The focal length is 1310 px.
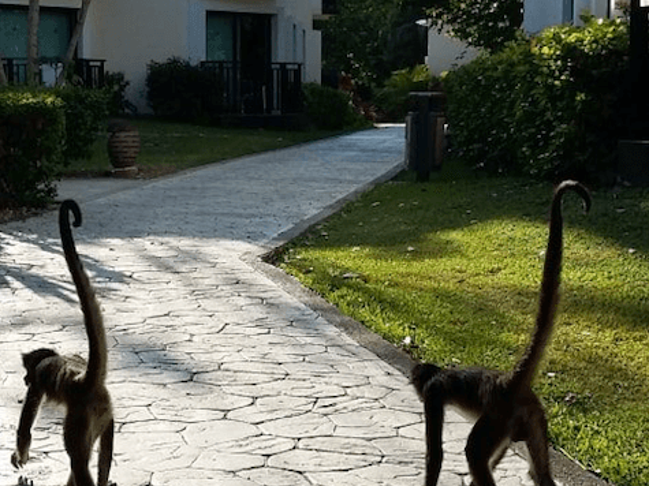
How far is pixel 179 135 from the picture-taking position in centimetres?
2513

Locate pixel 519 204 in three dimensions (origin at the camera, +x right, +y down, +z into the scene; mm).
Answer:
(1713, -340, 11411)

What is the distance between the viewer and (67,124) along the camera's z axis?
18.8 meters

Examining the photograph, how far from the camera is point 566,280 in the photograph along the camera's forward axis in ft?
27.2

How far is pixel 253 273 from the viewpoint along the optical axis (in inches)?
366

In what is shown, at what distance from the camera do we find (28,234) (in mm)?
11420

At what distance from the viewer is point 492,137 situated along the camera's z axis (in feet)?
46.6

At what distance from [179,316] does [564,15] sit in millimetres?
12209

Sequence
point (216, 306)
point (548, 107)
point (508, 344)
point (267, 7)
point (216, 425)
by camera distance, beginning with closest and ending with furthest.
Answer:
1. point (216, 425)
2. point (508, 344)
3. point (216, 306)
4. point (548, 107)
5. point (267, 7)

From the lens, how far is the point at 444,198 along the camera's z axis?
12928 mm

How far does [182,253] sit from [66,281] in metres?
1.45

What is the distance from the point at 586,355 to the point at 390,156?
1523 centimetres

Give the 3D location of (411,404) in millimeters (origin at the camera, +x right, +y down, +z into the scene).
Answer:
(389, 719, 5840)

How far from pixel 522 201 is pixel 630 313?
13.9ft

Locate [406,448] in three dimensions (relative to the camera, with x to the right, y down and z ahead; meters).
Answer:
(0.32, 0.81, 5.18)

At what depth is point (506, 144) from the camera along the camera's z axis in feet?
45.1

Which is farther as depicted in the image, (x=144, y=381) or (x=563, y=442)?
(x=144, y=381)

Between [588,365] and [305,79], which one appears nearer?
[588,365]

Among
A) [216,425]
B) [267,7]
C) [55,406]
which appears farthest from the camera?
[267,7]

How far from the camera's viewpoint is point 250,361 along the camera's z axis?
6.61 meters

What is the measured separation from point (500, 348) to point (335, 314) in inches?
53.7

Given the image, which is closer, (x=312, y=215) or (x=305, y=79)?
(x=312, y=215)

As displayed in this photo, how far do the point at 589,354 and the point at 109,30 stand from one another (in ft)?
80.8
